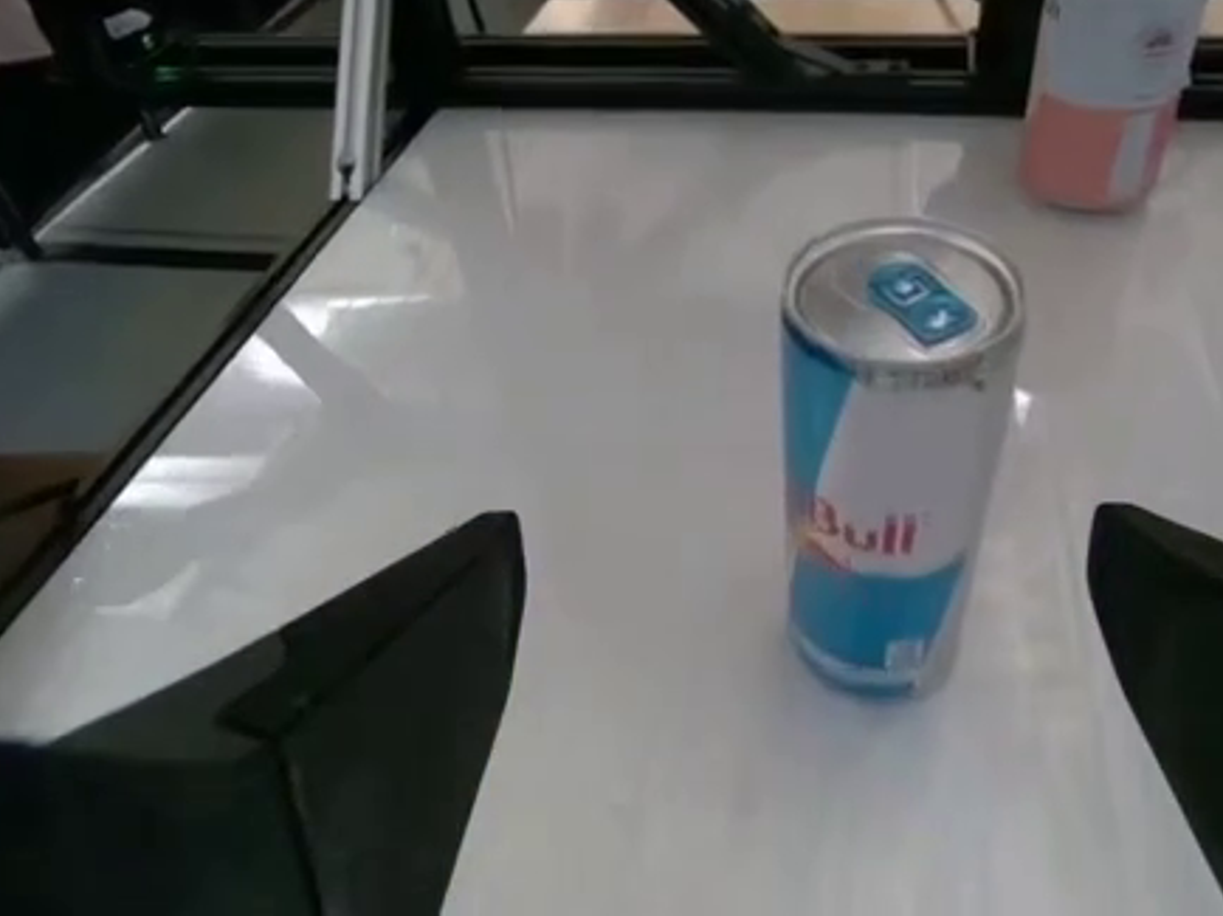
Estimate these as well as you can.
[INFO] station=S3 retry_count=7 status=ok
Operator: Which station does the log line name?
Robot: The log line names station S3.
Operator: What's the actual width across the can at (x=897, y=466), in cm? A rough figure will do. Digits only.
Robot: 5
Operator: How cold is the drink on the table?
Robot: Can't tell from the photo.
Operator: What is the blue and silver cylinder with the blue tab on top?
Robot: A Red Bull can.
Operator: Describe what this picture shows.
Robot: A blue and silver can stands on a shiny white surface between two dark gripper fingers, with part of a pink and white container behind it and dark framing around the surface.
